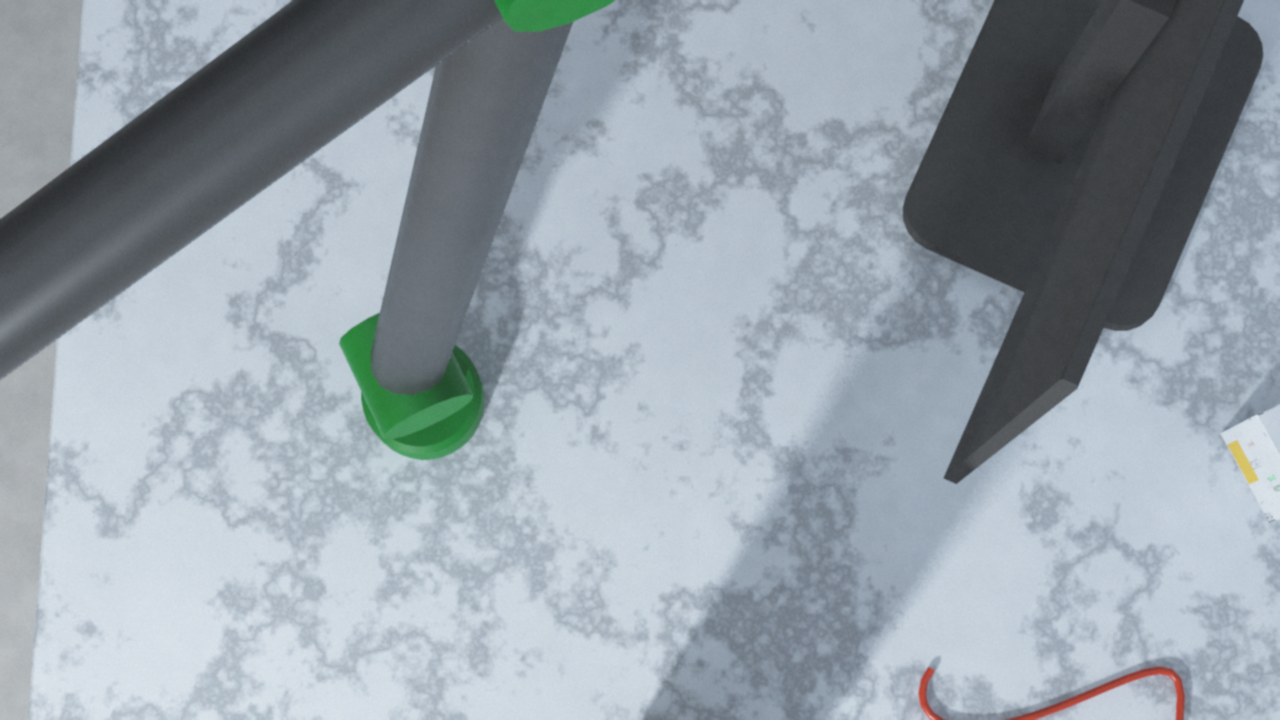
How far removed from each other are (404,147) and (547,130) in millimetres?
91

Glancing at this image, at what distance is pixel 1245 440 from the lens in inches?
48.88

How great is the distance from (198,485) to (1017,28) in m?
0.585

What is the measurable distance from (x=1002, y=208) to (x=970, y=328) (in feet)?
0.254

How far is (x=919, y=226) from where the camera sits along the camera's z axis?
1292mm

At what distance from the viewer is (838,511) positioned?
127.0 cm

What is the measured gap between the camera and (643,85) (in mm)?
1318

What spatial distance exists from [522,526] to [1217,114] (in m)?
0.504

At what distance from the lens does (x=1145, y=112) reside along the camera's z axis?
960 mm

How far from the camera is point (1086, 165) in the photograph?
3.728ft

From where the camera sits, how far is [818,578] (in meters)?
1.263

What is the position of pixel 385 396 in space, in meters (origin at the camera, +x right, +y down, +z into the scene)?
(-0.140, 0.020, 1.142)

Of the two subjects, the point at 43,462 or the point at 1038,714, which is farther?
the point at 43,462

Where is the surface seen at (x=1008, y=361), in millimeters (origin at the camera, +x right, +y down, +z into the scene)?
(190, 1, 1075)

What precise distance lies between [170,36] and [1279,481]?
0.735 metres

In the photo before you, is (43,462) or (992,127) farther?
(43,462)

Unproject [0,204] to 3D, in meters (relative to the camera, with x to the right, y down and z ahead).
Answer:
(-0.674, -0.164, 2.195)

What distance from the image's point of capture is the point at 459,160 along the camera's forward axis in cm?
79.7

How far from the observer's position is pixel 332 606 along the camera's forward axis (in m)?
1.259

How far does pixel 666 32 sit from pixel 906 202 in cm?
18.8
